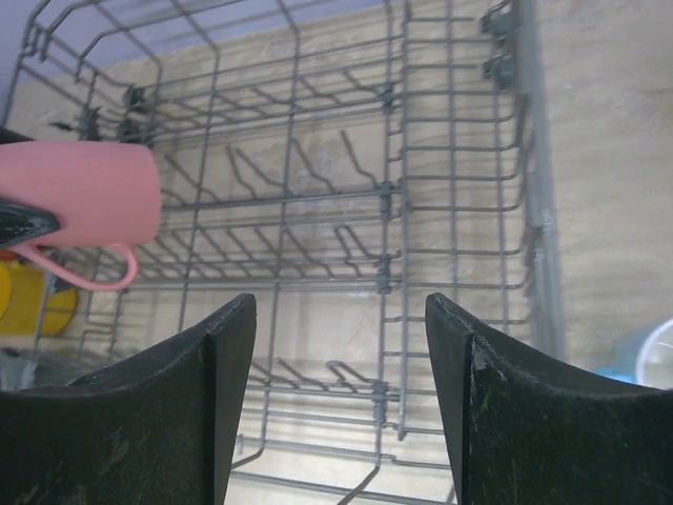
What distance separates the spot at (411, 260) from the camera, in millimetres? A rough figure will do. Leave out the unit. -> 406
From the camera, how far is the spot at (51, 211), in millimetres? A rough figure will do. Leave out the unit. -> 273
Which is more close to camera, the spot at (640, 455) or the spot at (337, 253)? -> spot at (640, 455)
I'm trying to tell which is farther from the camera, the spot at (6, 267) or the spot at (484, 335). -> spot at (6, 267)
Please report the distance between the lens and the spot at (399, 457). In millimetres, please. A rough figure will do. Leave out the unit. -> 372
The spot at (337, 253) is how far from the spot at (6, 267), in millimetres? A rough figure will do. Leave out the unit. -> 386
